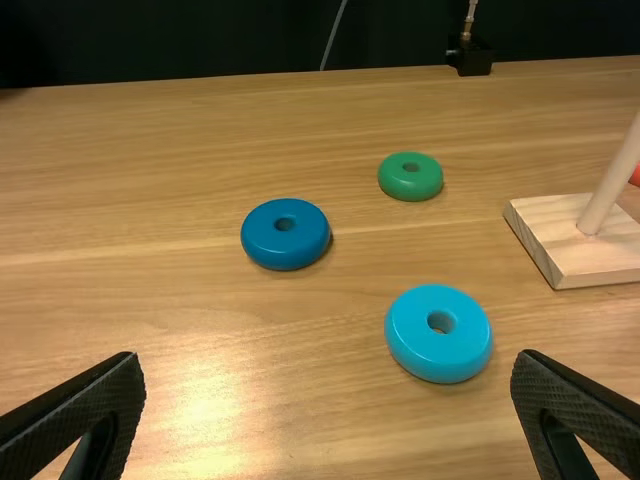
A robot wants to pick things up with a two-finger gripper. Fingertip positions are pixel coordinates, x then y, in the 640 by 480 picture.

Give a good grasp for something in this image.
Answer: [[366, 175], [453, 187]]

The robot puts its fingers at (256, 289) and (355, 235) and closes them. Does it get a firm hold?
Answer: No

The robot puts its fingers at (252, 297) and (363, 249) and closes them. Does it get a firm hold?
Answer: No

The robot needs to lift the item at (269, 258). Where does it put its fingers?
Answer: [[228, 245], [343, 233]]

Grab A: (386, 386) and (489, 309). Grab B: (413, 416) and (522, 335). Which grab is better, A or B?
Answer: A

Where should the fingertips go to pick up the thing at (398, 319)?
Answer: [[370, 314], [507, 366]]

